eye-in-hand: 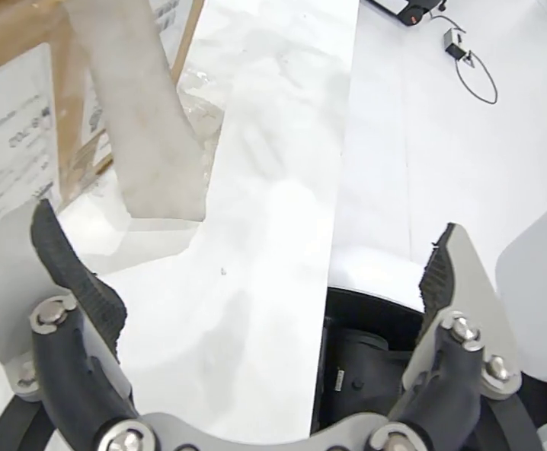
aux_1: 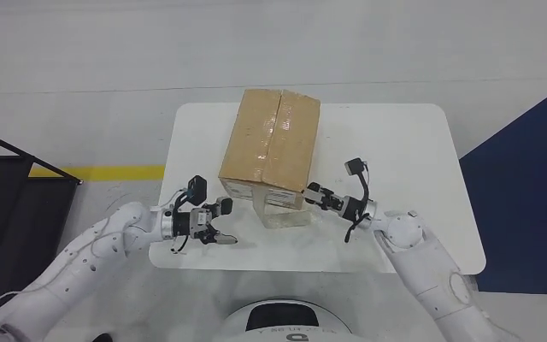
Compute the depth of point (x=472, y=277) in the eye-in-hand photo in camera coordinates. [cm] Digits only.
10
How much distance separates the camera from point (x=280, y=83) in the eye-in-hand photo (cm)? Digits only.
41
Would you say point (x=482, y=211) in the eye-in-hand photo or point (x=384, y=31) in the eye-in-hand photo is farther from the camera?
point (x=384, y=31) in the eye-in-hand photo
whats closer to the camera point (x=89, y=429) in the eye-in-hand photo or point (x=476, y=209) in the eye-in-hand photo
point (x=89, y=429) in the eye-in-hand photo
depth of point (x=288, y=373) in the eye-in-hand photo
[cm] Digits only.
25
